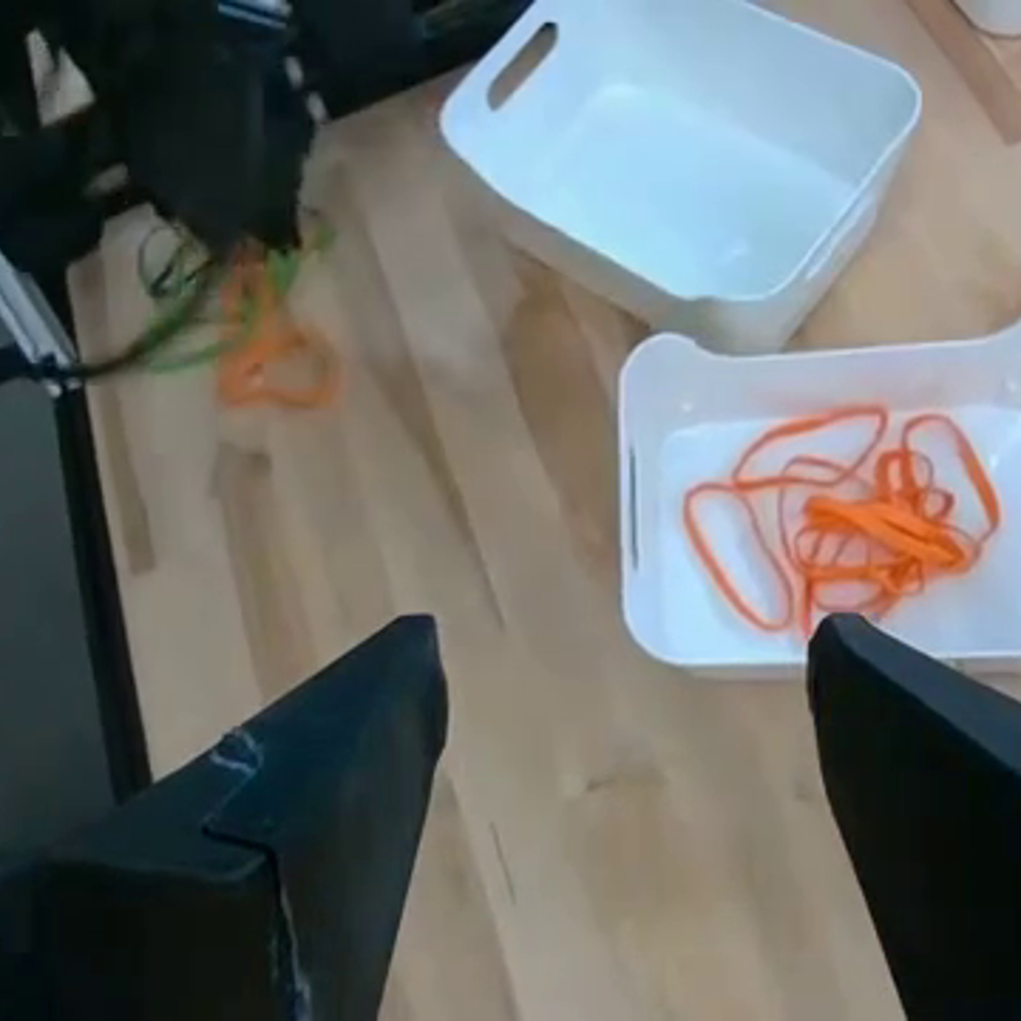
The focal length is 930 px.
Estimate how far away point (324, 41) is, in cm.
36.8
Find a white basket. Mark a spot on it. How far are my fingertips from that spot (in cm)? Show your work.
Where the fingertips would meet: pixel (641, 664), depth ≈ 10.9 cm
White basket: pixel (687, 151), depth ≈ 50.8 cm
Forward = object depth − fingertip depth = 50.8 − 10.9 = 39.9 cm
Right of the fingertips ≈ 6.4 cm
Down from the fingertips ≈ -21.4 cm
Distance = √(forward² + right² + down²) = √(39.9² + 6.4² + (-21.4)²) = 45.7 cm
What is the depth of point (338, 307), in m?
0.518
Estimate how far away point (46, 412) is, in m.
0.533
